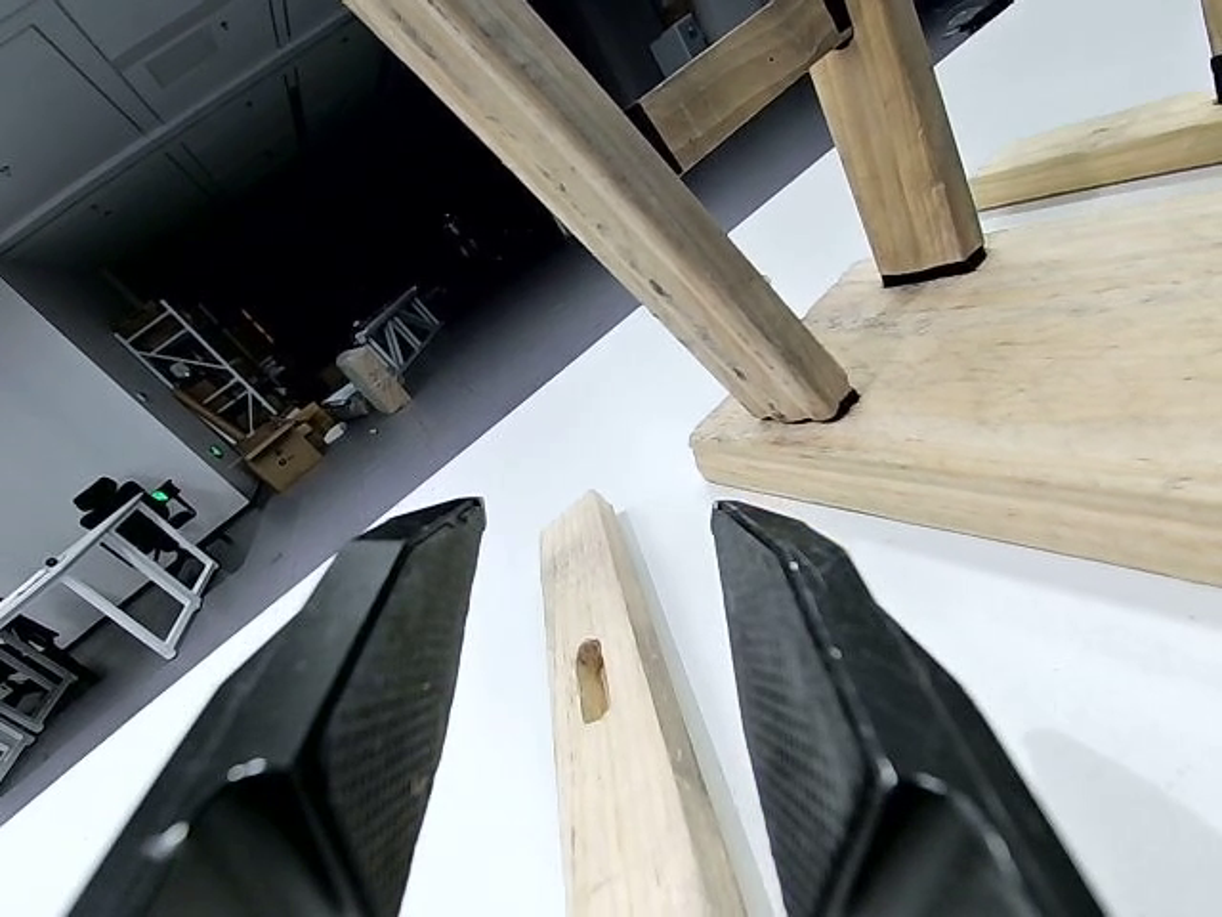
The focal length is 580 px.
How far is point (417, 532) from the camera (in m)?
0.082
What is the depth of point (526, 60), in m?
0.146
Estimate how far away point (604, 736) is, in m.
0.157
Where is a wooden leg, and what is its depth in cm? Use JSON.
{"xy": [485, 56], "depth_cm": 14.3}
